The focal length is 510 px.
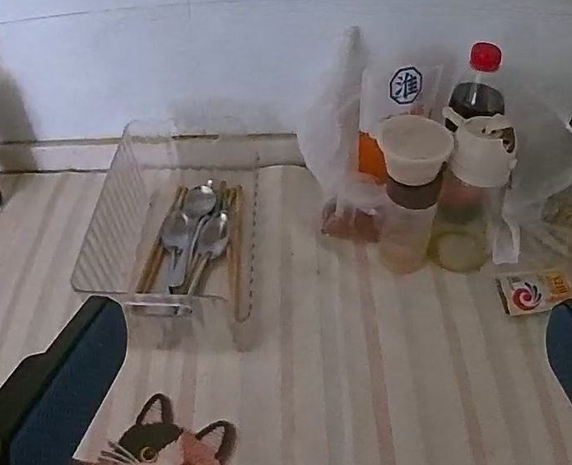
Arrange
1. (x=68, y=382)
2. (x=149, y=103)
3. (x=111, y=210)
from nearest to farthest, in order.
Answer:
(x=68, y=382) < (x=111, y=210) < (x=149, y=103)

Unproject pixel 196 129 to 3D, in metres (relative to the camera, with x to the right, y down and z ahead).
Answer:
(-0.119, -0.132, 0.650)

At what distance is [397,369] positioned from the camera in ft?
1.548

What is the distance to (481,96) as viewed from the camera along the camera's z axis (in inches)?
18.94

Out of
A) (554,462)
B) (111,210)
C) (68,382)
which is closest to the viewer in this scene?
(68,382)

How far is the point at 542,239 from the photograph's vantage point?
1.726ft

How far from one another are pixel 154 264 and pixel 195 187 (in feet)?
0.438

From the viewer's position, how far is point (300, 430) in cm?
43.5

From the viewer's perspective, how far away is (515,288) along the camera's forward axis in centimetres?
51.1

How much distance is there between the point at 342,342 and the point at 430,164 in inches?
7.65

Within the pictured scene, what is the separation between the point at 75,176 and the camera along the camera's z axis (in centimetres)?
67.5

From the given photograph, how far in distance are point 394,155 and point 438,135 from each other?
0.052 metres

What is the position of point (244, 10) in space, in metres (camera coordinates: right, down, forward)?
(-0.050, -0.243, 0.523)

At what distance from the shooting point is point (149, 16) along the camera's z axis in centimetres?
52.8

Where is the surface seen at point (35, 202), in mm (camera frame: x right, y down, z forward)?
(-346, -31, 642)

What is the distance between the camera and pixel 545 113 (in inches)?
19.30

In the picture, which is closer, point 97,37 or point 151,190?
point 97,37

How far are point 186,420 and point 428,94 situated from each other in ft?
1.414

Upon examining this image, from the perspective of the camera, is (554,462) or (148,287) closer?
(554,462)

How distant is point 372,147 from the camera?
564mm

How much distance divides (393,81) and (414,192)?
0.441 feet

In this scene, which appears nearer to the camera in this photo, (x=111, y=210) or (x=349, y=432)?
(x=349, y=432)

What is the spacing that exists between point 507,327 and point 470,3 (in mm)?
362
